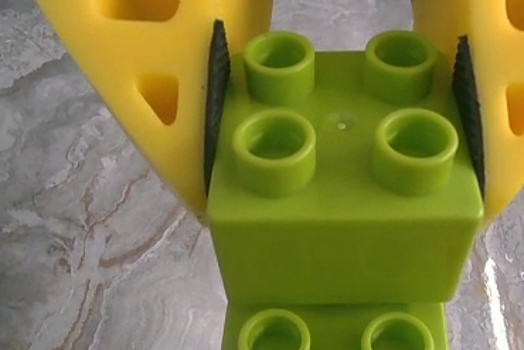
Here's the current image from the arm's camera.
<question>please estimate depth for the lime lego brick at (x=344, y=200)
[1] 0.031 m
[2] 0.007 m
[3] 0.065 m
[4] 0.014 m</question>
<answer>3</answer>
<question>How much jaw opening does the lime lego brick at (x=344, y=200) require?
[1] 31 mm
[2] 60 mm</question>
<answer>1</answer>
